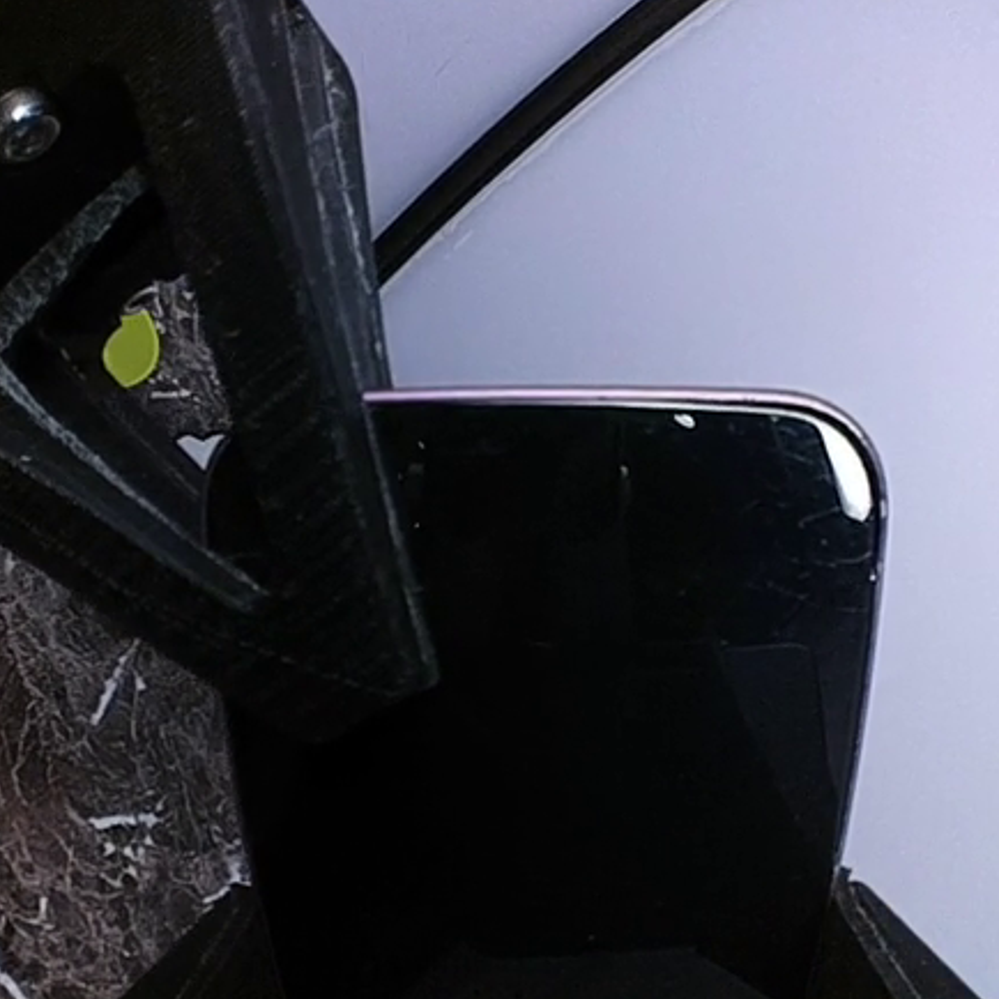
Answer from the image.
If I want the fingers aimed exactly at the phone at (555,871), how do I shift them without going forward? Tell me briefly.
Approximately 0.001 metres right and 0.018 metres up.
